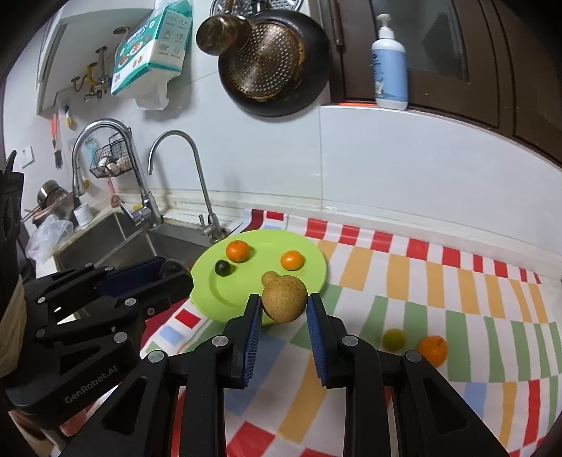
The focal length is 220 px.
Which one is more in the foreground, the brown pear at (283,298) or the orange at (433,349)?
The brown pear
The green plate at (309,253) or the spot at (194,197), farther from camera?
The spot at (194,197)
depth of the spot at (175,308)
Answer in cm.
30.0 centimeters
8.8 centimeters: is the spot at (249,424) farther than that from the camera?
Yes
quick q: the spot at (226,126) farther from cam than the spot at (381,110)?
Yes
